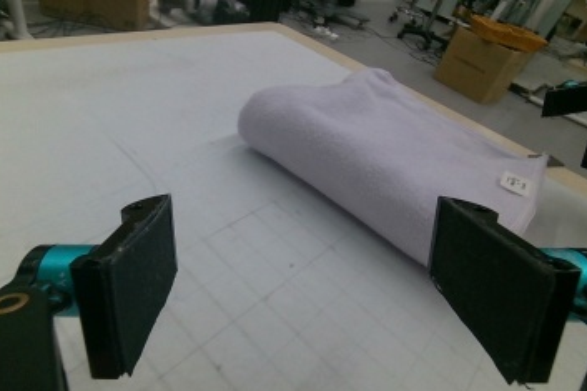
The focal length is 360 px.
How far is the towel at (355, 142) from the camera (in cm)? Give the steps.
Actual span ≈ 18.5 cm
Edges: (259, 91), (522, 230)
Apparent span = sqrt((522 - 259)^2 + (230 - 91)^2) = 297 px
Depth = focal length * actual span / apparent span = 360 * 18.5 / 297 = 22.4 cm
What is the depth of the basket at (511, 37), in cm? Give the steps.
Actual span ≈ 46.5 cm
Edges: (471, 24), (543, 46)
Apparent span = sqrt((543 - 471)^2 + (46 - 24)^2) = 75 px
Depth = focal length * actual span / apparent span = 360 * 46.5 / 75 = 223.2 cm
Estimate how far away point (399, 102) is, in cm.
32.5
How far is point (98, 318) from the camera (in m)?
0.066
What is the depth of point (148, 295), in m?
0.082
